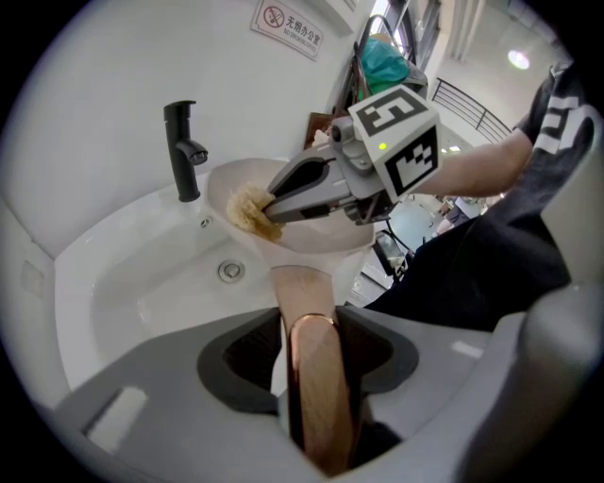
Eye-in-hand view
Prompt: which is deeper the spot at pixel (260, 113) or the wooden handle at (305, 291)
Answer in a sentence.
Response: Between the spot at pixel (260, 113) and the wooden handle at (305, 291), the greater distance from the camera belongs to the spot at pixel (260, 113).

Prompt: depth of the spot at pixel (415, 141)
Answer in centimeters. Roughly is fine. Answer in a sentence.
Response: The camera sees the spot at pixel (415, 141) at a depth of 7 centimeters.

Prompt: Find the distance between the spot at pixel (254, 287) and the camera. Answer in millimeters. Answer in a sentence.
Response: Seen from the camera, the spot at pixel (254, 287) lies at a depth of 306 millimeters.

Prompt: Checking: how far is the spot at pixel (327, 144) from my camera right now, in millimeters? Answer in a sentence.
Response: The spot at pixel (327, 144) is at a depth of 155 millimeters.

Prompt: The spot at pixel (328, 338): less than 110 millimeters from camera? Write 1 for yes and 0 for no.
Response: 1

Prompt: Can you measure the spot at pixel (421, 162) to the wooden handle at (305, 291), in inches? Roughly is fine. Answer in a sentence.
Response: The spot at pixel (421, 162) and the wooden handle at (305, 291) are 6 inches apart.

